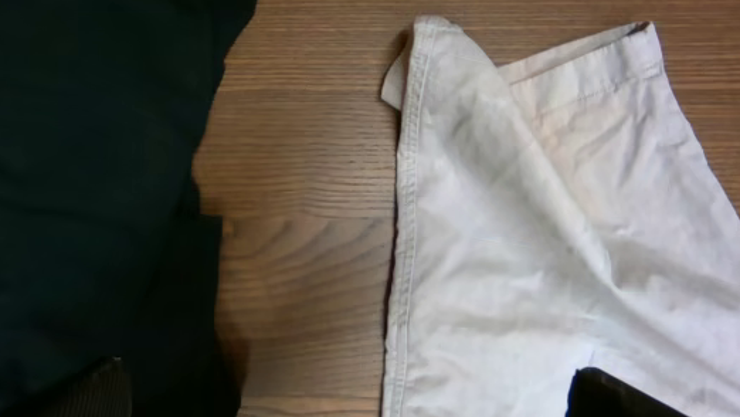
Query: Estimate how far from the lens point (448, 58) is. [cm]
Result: 32.9
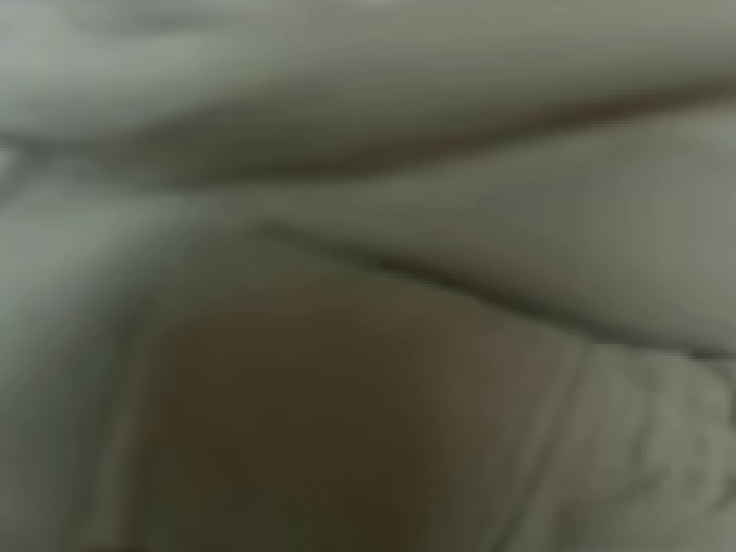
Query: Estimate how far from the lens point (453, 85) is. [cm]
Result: 10.1
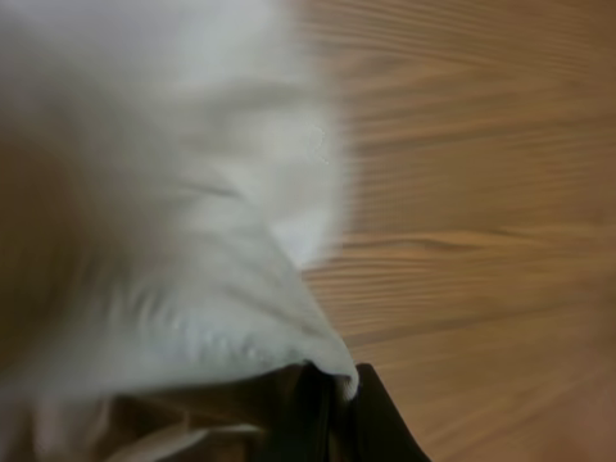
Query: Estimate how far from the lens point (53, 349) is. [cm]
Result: 22.1
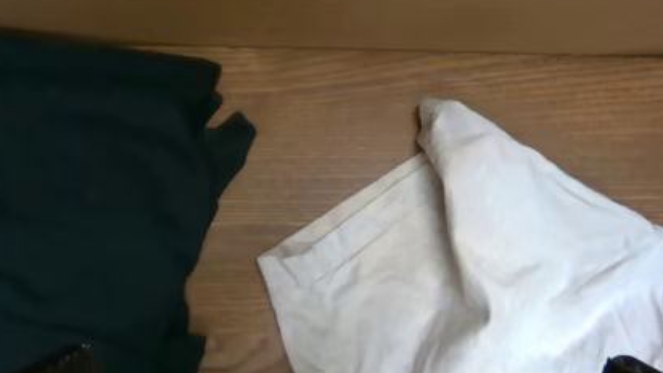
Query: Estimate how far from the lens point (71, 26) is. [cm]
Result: 44.3
